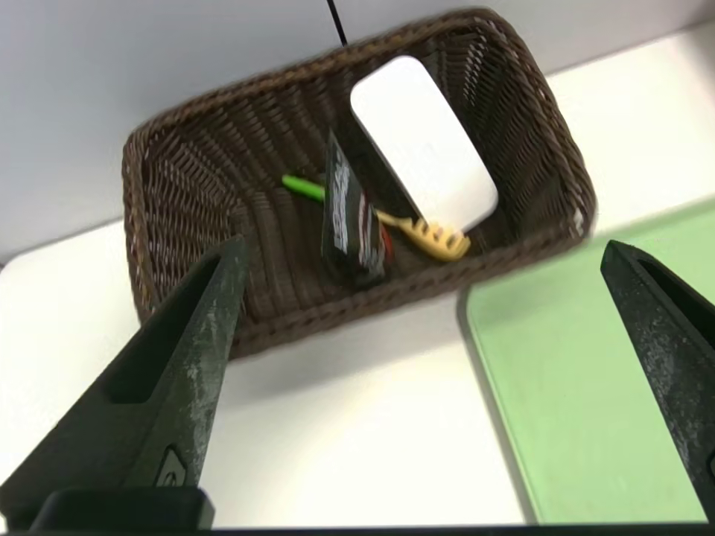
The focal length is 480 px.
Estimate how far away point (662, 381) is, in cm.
9.8
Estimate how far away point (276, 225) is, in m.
0.420
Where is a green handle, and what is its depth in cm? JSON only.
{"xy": [307, 188], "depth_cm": 41.8}
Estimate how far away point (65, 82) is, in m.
0.324
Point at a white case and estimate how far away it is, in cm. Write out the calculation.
Pixel: (403, 112)
Endpoints: (376, 71), (476, 224)
Apparent size = sqrt((476 - 376)^2 + (224 - 71)^2) = 183 px
Physical size: about 13.7 cm
Depth = focal length * physical size / apparent size = 480 * 13.7 / 183 = 35.9 cm
